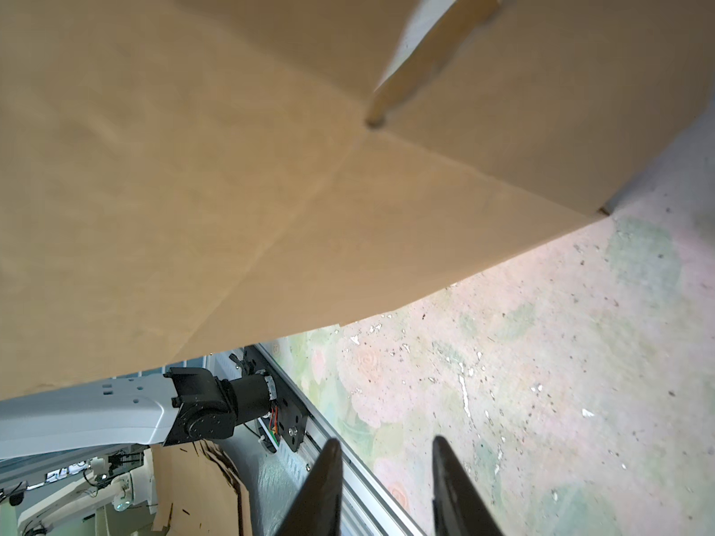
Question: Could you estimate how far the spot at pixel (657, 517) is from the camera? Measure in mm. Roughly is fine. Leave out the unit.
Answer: 154

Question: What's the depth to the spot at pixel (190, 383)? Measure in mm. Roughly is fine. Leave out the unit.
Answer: 411

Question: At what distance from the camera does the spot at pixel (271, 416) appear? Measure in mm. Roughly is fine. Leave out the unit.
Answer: 478

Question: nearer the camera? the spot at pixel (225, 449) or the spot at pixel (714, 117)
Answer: spot at pixel (714, 117)

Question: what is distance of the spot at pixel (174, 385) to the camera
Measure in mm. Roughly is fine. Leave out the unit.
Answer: 394

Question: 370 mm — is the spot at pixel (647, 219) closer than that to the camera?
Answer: yes

